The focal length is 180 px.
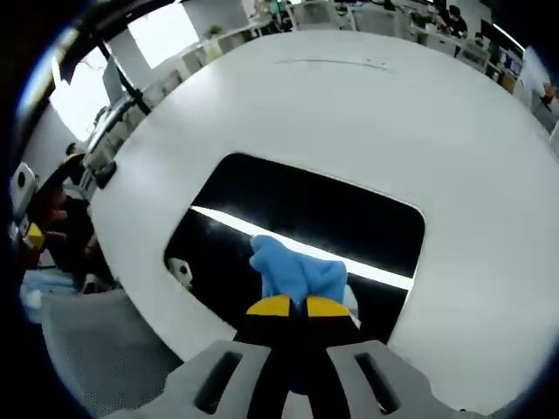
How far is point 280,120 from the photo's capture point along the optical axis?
0.233 meters

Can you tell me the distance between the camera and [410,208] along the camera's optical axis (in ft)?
0.460

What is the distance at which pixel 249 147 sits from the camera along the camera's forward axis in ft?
0.719

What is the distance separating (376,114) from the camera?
0.681ft

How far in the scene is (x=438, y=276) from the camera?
11.3 centimetres

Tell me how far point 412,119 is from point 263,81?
0.297 metres

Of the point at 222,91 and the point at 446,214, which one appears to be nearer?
the point at 446,214

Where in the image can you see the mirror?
(332,218)

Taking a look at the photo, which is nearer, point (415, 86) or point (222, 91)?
point (415, 86)

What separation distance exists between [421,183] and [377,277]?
0.360ft

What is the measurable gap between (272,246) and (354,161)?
12.5 centimetres

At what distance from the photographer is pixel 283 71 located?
32.8 centimetres

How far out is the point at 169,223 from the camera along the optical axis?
0.641 feet

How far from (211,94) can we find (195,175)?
272mm

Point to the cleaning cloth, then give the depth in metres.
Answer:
(293, 271), 0.111 metres

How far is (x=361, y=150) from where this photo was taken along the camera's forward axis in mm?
184

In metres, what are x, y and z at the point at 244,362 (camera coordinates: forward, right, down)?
(0.048, -0.015, 0.052)

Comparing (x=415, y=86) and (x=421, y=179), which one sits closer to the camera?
(x=421, y=179)

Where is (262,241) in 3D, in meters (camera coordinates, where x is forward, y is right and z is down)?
(0.128, -0.018, 0.019)
